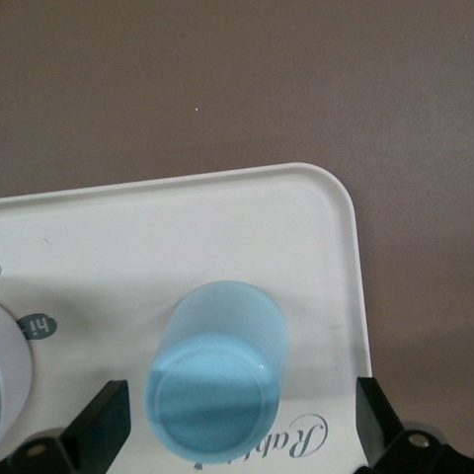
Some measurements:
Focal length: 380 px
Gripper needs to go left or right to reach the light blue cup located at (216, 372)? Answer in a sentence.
Horizontally, the light blue cup located at (216, 372) is offset from the gripper to the left.
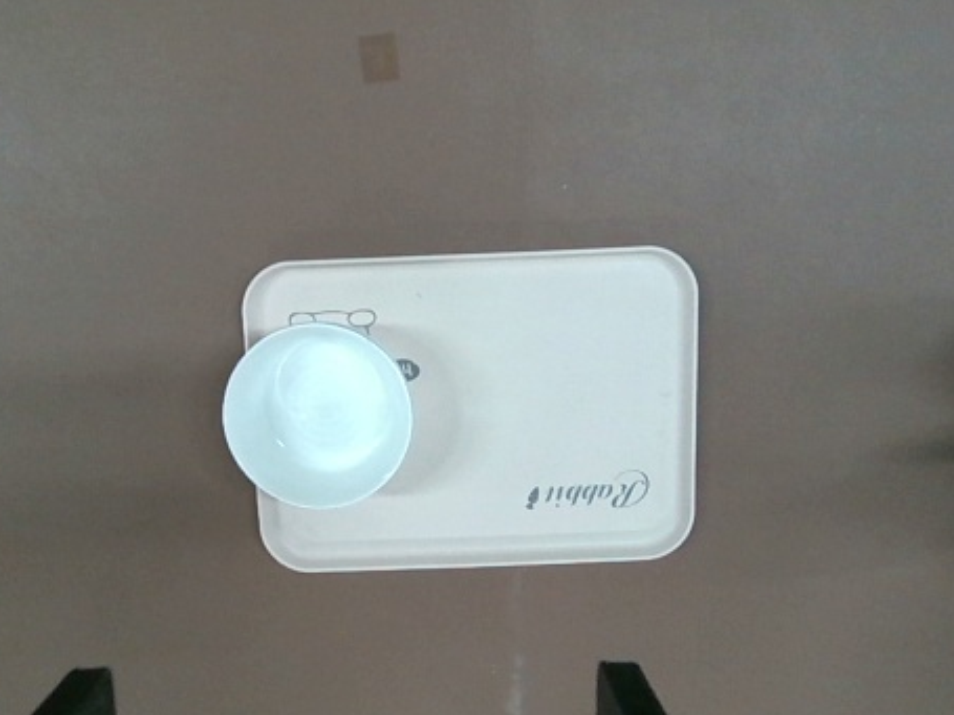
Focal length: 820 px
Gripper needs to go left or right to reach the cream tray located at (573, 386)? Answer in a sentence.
Horizontally, the cream tray located at (573, 386) is offset from the gripper to the right.
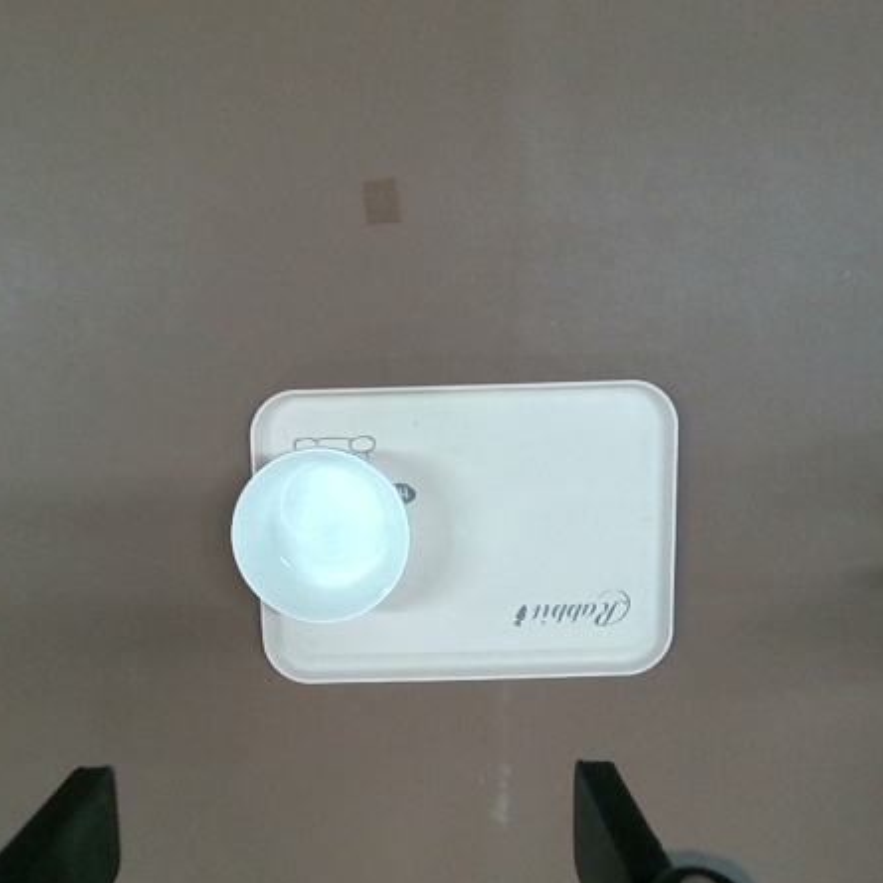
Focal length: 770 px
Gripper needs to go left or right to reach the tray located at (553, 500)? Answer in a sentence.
Horizontally, the tray located at (553, 500) is offset from the gripper to the right.
